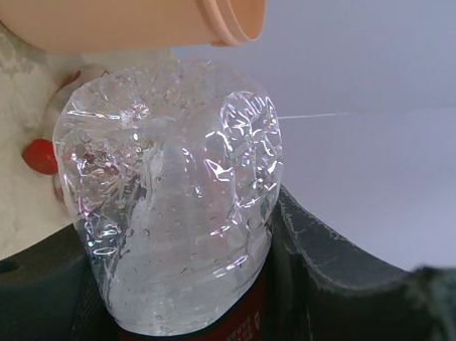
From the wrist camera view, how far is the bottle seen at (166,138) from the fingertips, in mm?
55 millimetres
